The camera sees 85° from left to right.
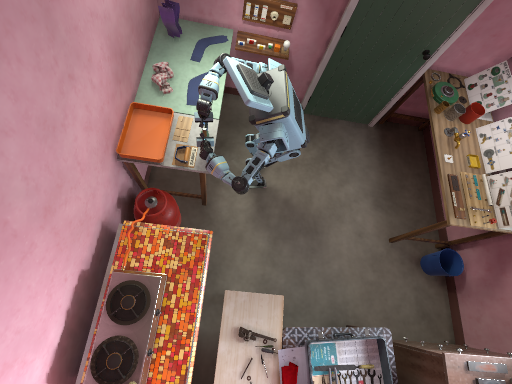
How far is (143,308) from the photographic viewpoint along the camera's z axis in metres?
1.473

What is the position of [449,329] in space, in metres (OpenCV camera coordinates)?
(1.761, 1.252, 2.536)

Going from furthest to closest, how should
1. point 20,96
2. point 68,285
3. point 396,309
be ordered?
point 396,309 → point 68,285 → point 20,96

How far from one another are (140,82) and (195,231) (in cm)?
115.9

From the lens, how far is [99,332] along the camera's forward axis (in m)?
1.413

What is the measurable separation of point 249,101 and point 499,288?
7.958 ft

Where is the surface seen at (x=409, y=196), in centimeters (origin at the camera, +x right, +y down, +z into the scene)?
(163.4, 4.8, 296.5)

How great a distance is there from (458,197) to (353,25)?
4.947 feet

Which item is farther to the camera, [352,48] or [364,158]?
[364,158]

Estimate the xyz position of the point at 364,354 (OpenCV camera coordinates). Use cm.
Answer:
(71.1, 106.5, 182.6)

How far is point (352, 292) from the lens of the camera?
8.260 ft

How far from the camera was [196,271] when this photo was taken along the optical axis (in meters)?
1.680

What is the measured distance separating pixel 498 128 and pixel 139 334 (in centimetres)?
293.0

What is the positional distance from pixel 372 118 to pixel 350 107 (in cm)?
33.2

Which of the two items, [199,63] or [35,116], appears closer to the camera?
[35,116]

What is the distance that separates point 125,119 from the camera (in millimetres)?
1822

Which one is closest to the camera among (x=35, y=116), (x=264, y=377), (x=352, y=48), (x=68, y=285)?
(x=35, y=116)

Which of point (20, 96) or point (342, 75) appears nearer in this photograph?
point (20, 96)

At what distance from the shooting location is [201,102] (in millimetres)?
1572

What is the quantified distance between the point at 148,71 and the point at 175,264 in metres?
1.410

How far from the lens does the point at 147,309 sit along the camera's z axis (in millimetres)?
1481

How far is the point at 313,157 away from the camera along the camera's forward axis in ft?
9.684

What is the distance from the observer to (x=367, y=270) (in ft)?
8.566
